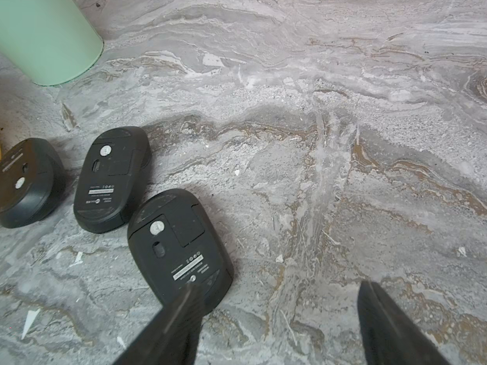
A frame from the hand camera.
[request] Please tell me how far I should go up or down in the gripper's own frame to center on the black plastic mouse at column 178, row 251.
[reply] 6.8 cm down
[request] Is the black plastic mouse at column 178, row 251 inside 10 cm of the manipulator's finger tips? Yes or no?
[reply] No
